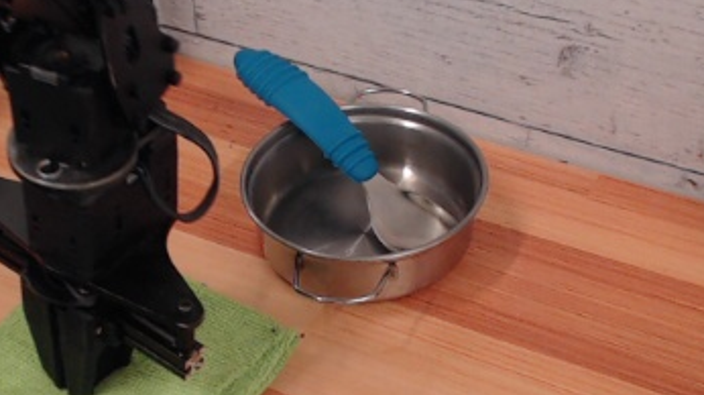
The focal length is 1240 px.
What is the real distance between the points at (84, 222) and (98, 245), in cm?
1.3
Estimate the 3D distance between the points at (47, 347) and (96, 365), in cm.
2.7
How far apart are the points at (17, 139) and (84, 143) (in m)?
0.025
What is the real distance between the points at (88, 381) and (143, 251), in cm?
5.7
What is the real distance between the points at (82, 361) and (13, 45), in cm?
11.7
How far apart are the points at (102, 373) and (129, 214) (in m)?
0.063
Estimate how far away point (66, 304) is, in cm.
43.9
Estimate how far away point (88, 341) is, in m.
0.424
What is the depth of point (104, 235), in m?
0.400
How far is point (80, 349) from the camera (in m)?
0.432
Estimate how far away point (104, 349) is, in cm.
42.5
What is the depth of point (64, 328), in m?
0.446
